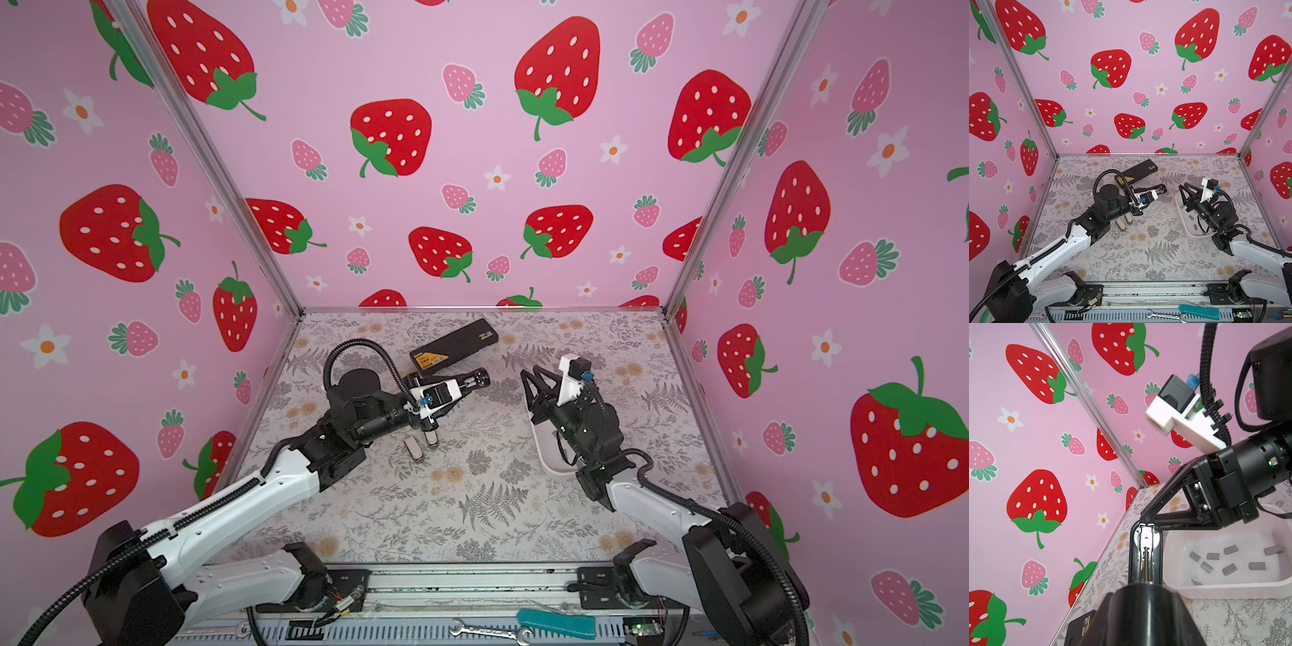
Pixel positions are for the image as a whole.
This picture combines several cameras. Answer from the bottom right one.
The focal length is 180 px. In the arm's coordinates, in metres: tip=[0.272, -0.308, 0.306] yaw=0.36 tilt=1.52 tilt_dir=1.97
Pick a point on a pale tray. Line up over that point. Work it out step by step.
Pale tray: pixel (1233, 591)
Going straight down, the gripper lands at: (1142, 602)
Gap right in the picture ≈ 0.019 m
Gap up in the picture ≈ 0.133 m
Picture right, in the arm's axes = (cos(yaw), sin(yaw)) = (cos(0.36), sin(0.36)) = (0.936, 0.352)
Picture up, in the arm's axes = (-sin(yaw), cos(yaw)) = (-0.352, 0.936)
Move = gap right × picture right + gap up × picture up = 0.019 × (0.936, 0.352) + 0.133 × (-0.352, 0.936) = (-0.029, 0.131) m
New position = tip + move = (0.272, -0.308) + (-0.029, 0.131) = (0.243, -0.177) m
Distance to move = √((-0.029)² + 0.131²) = 0.134 m
Lined up before moving (within 0.02 m)? 0.134 ≥ 0.02, so no
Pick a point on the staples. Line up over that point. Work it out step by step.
Staples: pixel (1230, 569)
Going straight down, the gripper lands at: (1142, 602)
Gap right in the picture ≈ 0.026 m
Gap up in the picture ≈ 0.196 m
Picture right, in the arm's axes = (cos(yaw), sin(yaw)) = (cos(0.36), sin(0.36)) = (0.936, 0.352)
Picture up, in the arm's axes = (-sin(yaw), cos(yaw)) = (-0.352, 0.936)
Move = gap right × picture right + gap up × picture up = 0.026 × (0.936, 0.352) + 0.196 × (-0.352, 0.936) = (-0.045, 0.193) m
New position = tip + move = (0.272, -0.308) + (-0.045, 0.193) = (0.227, -0.115) m
Distance to move = √((-0.045)² + 0.193²) = 0.198 m
Lined up before moving (within 0.02 m)? 0.198 ≥ 0.02, so no
